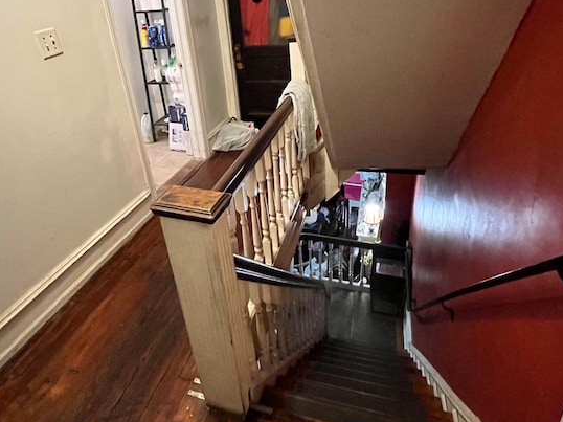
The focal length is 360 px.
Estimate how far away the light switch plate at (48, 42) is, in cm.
172.7
